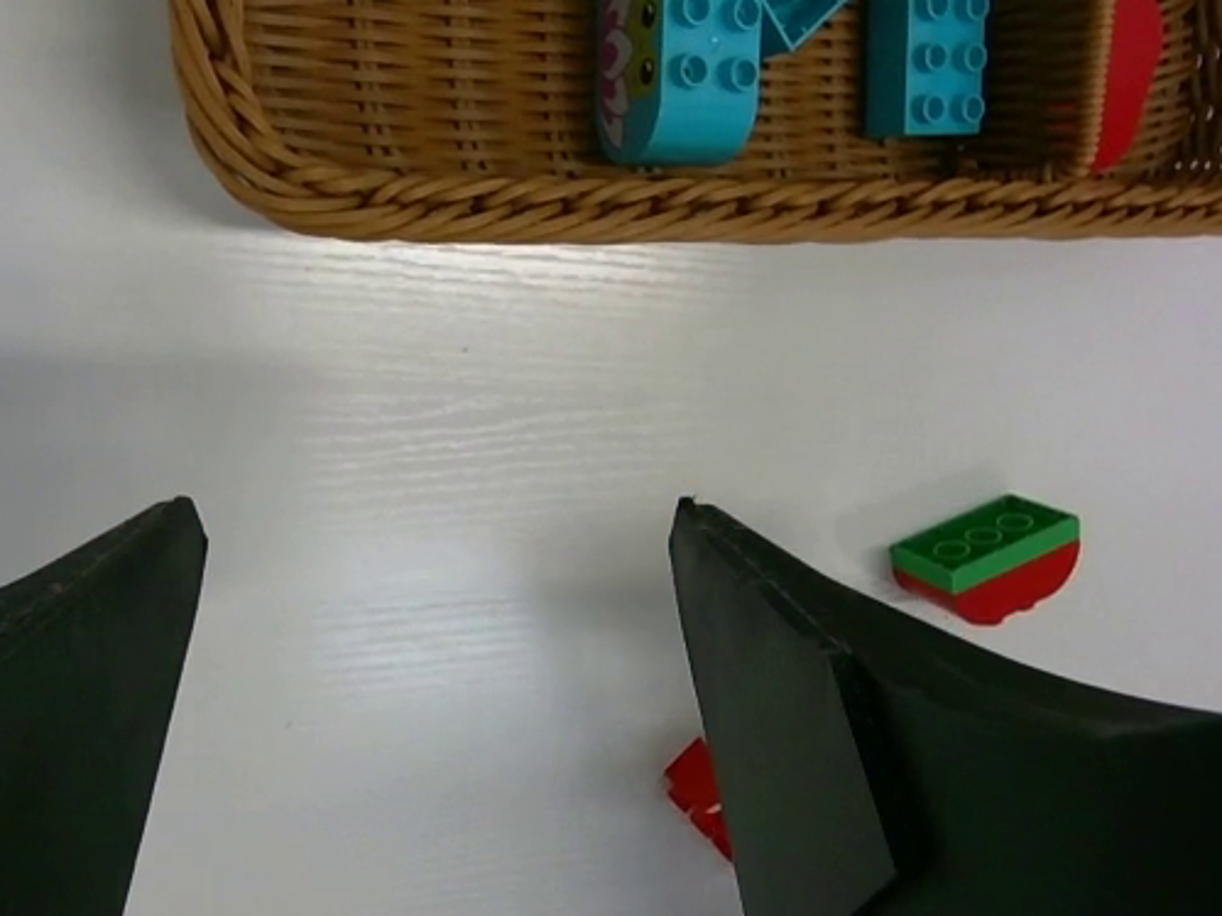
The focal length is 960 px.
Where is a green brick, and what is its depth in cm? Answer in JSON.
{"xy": [1015, 530], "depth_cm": 37.1}
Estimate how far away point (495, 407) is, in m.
0.310
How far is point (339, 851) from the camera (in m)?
0.322
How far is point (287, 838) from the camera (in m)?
0.314
